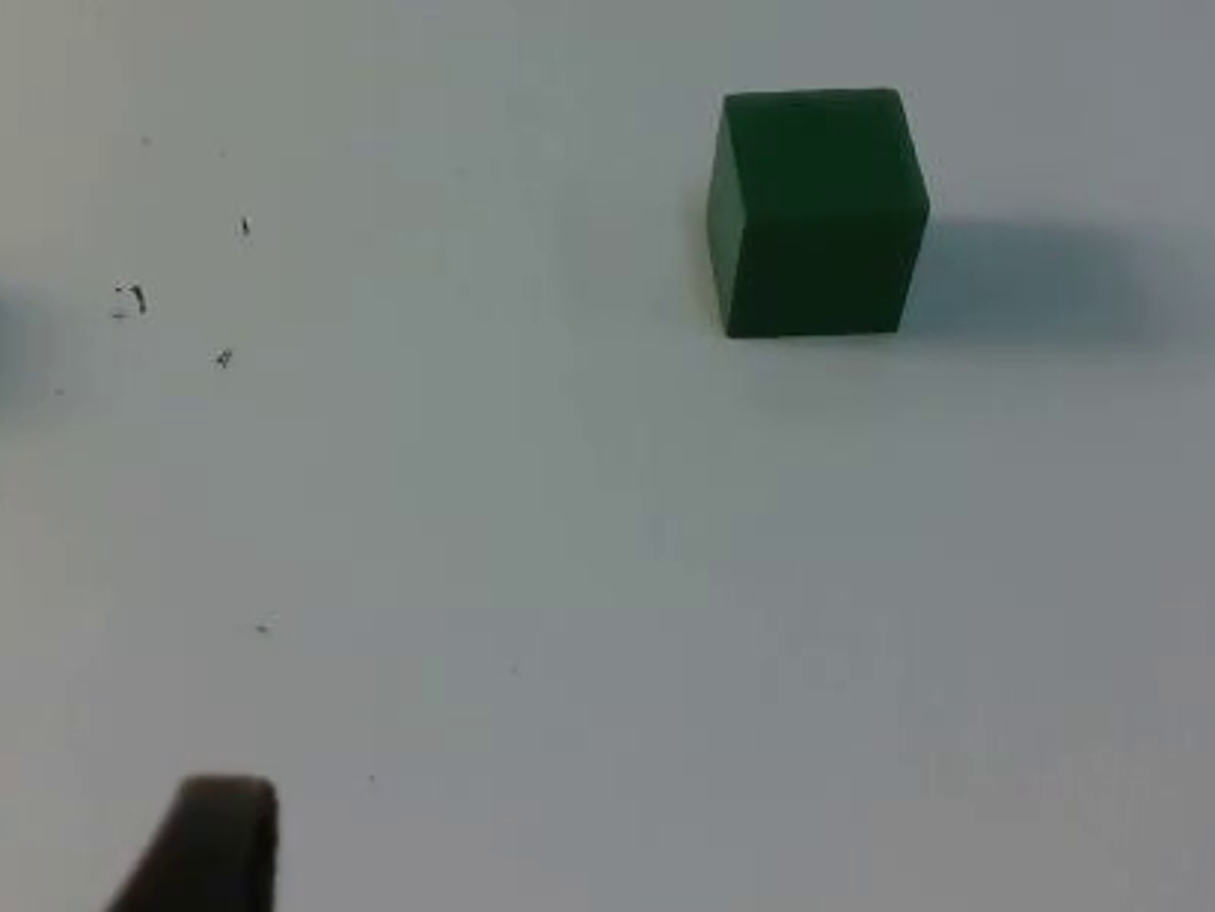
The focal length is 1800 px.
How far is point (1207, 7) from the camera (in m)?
0.60
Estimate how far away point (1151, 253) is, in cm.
53.2
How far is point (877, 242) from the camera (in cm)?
49.0
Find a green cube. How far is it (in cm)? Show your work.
Position in the image: (815, 200)
Edges: (813, 94), (822, 334)
Apparent size = √((822 − 813)² + (334 − 94)²) = 240 px
Physical size ≈ 6.7 cm
Distance from the camera = focal length × physical size / apparent size = 1800 × 6.7 / 240 = 50.2 cm
